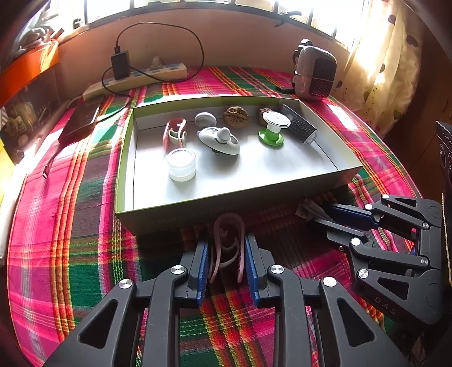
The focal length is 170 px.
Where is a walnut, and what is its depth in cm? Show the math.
Location: (235, 116)
Edge pixels: (222, 117), (248, 117)
Size in the image = 248 - 222 = 26 px
Real size ≈ 3.1 cm
Depth = focal length · real size / size in the image = 170 · 3.1 / 26 = 20.3 cm
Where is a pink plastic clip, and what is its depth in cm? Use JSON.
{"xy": [227, 242], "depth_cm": 12.6}
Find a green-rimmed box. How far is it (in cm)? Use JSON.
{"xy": [197, 210], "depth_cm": 11.6}
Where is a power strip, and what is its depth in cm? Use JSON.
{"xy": [135, 78], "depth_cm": 28.4}
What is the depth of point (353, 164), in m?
0.167
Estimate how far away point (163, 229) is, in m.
0.126
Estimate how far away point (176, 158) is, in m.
0.149
